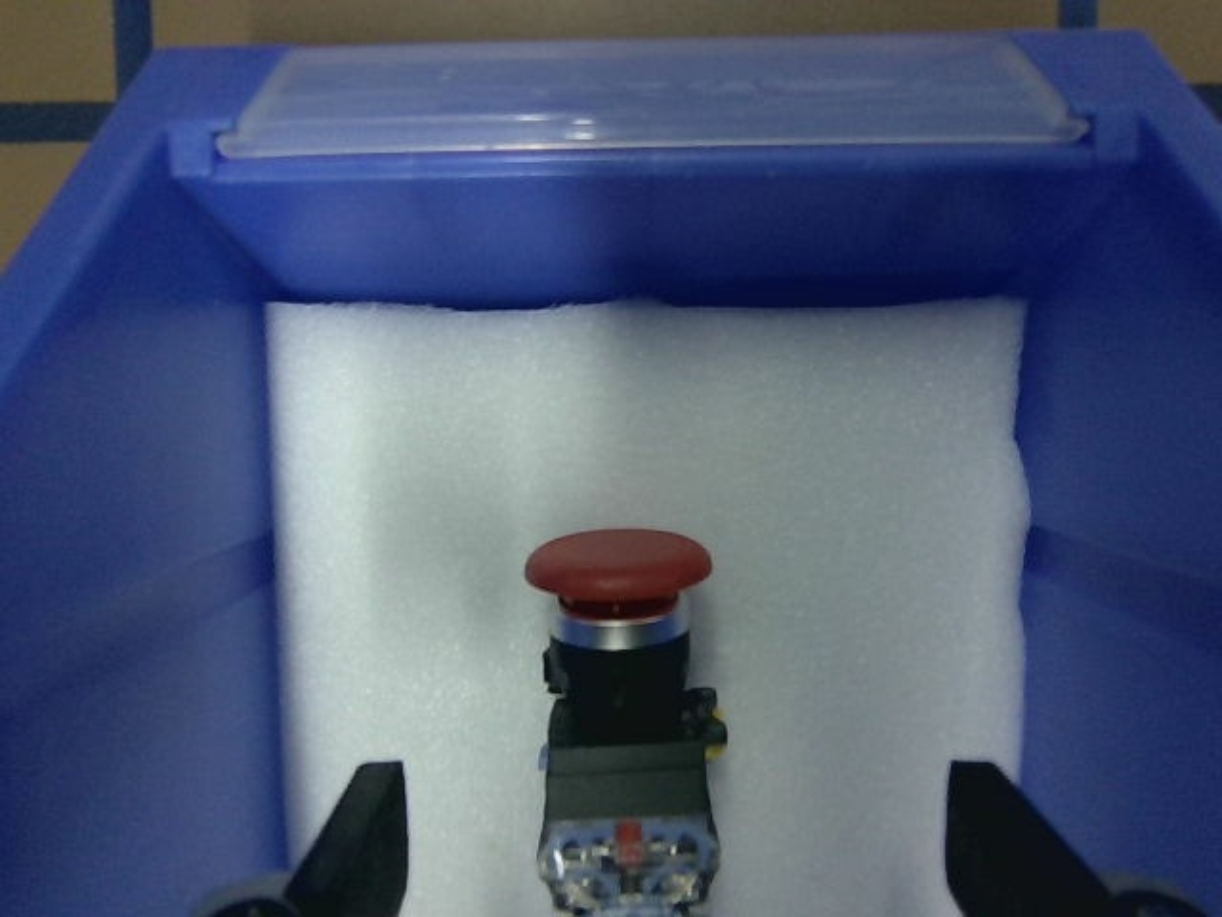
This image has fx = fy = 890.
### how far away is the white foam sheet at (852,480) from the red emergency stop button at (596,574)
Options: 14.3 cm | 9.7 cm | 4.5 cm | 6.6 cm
6.6 cm

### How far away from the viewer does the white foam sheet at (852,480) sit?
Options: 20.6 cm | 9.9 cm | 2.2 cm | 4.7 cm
20.6 cm

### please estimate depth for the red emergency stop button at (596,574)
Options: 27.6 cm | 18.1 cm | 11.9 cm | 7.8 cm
18.1 cm

